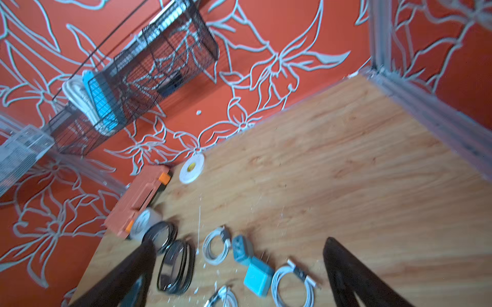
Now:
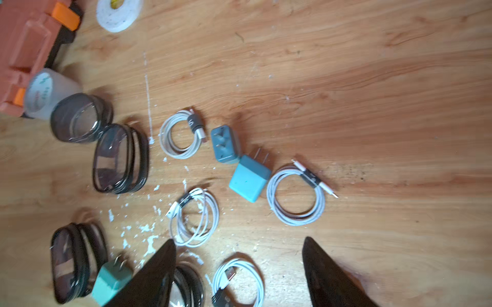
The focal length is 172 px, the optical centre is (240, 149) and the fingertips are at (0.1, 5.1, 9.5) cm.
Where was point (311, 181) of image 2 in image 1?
[300, 277]
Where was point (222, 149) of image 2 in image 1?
[237, 251]
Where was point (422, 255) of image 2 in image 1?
out of view
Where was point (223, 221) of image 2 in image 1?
out of view
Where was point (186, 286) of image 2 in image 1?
out of view
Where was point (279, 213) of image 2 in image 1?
out of view
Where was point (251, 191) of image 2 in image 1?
[258, 287]
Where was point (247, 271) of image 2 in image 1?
out of view
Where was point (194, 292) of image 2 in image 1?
out of view
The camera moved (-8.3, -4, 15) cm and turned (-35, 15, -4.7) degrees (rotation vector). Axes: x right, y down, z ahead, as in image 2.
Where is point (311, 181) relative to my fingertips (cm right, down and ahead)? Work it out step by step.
Match in image 1: (300, 277)
Lens distortion: small
Corrected for the turn = (300, 277) rotated by (35, -15, 4.7) degrees = (240, 153)
Disparity in x = 240 − 311 = -71 px
Pixels from centre = 240 − 240 = 0 px
Depth = (focal length × move right − pixels from centre × move ahead) ÷ disparity = (172 × (-8.3) − 0 × 15) ÷ (-71) = (-1427.6 − 0) ÷ (-71) = -1427.6 ÷ (-71) = 20.1 cm
Right of the camera ≈ 8.2 cm
Down from the camera ≈ 3.5 cm
Offset = (right, down, depth) − fingertips = (8.2, 3.5, 20.1) − (0.1, 5.1, 9.5) = (8.1, -1.6, 10.6) cm
Is that point where the fingertips would close? no
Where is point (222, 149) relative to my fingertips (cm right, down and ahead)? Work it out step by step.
Match in image 1: (237, 251)
Lens distortion: small
Corrected for the turn = (237, 251) rotated by (35, -15, 4.7) degrees = (190, 135)
Disparity in x = 190 − 222 = -32 px
Pixels from centre = 190 − 240 = -50 px
Depth = (focal length × move right − pixels from centre × move ahead) ÷ disparity = (172 × (-8.3) − (-50) × 15) ÷ (-32) = (-1427.6 − (-750)) ÷ (-32) = -677.6 ÷ (-32) = 21.2 cm
Right of the camera = (x − centre x) × depth ÷ focal length = (222 − 240) × 21.2 ÷ 172 = -2.2 cm
Down from the camera = (y − centre y) × depth ÷ focal length = (149 − 149) × 21.2 ÷ 172 = 0.0 cm
Offset = (right, down, depth) − fingertips = (-2.2, 0.0, 21.2) − (0.1, 5.1, 9.5) = (-2.3, -5.1, 11.7) cm
Is that point where the fingertips would close? no
